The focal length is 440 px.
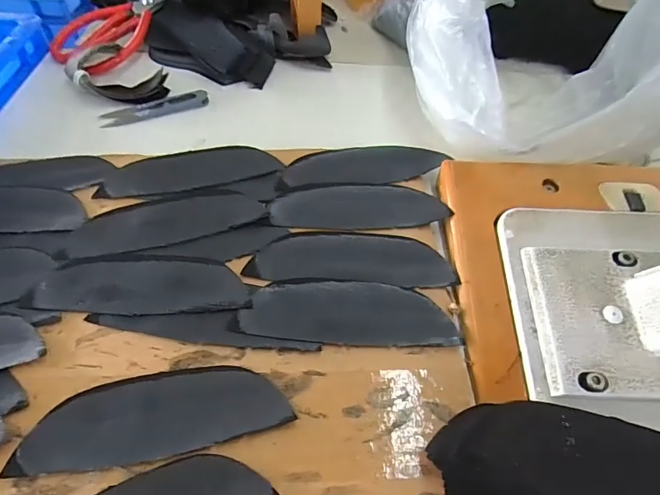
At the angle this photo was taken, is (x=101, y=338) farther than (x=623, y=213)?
No

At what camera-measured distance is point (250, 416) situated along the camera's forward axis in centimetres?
25.1

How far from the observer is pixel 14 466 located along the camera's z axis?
22.8 cm

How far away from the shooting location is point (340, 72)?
1.595 ft

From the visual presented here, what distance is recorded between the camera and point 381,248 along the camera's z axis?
32.5 centimetres

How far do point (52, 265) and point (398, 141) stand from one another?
0.307 m

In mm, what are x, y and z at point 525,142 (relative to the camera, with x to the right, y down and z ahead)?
(156, -84, 350)

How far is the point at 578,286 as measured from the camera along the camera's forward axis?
0.955 ft

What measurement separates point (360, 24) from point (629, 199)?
1.268 feet

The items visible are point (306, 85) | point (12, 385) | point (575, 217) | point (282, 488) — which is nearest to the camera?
point (282, 488)

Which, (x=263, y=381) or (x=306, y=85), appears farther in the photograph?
(x=306, y=85)

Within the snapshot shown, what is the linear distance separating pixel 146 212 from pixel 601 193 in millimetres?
357

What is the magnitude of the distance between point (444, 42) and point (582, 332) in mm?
244

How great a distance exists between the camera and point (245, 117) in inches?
17.04

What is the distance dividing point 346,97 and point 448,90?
13.2 centimetres

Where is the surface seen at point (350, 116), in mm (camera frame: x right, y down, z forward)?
(21, -135, 450)

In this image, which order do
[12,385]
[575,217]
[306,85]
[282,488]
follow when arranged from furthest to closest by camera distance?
[306,85]
[575,217]
[12,385]
[282,488]

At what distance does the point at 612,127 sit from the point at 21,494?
17.71 inches

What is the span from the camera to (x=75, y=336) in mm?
276

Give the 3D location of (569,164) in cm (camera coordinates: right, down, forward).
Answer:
(19.7, -6.8, 35.9)

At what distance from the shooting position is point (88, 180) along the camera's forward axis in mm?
361

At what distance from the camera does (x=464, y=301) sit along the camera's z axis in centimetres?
30.1

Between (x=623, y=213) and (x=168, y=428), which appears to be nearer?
(x=168, y=428)
